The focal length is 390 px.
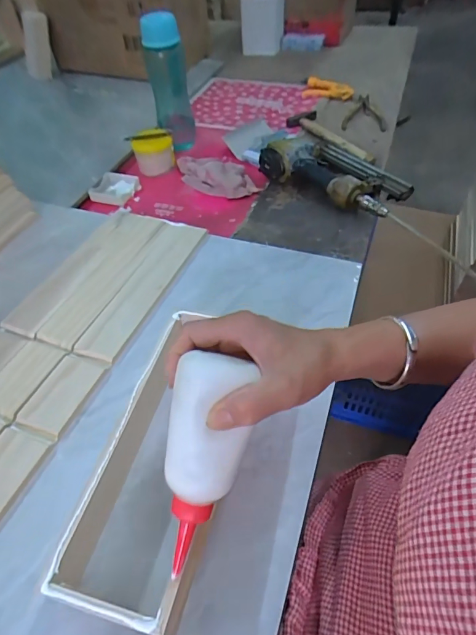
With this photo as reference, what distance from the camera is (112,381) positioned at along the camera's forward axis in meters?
0.457

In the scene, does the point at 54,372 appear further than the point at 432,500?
Yes

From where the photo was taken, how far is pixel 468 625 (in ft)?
0.455

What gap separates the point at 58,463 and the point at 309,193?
0.561 metres

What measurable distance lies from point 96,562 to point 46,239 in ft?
1.554

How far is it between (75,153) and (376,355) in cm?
83.6

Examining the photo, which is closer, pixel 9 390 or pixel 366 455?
pixel 9 390

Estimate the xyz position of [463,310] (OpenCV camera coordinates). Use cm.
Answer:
(19.3, -0.6, 33.5)

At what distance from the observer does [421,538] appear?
0.174 m

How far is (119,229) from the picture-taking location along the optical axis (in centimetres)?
63.0

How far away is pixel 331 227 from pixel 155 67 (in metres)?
0.470

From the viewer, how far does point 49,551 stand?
0.342m

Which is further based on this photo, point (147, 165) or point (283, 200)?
point (147, 165)

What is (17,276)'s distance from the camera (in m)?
0.564

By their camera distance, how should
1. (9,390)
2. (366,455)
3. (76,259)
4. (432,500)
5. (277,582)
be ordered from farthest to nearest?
(366,455) > (76,259) > (9,390) > (277,582) > (432,500)

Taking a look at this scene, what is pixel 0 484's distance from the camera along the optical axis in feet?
1.240

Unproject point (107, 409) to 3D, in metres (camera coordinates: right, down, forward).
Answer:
(-0.144, 0.102, 0.436)

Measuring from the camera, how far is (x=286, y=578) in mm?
330

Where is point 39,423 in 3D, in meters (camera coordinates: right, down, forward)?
(-0.214, 0.114, 0.422)

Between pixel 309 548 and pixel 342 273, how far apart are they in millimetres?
346

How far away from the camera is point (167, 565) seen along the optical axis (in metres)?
0.318

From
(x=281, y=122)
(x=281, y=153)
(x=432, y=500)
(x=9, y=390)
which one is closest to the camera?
(x=432, y=500)

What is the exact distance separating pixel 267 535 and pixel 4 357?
14.60 inches
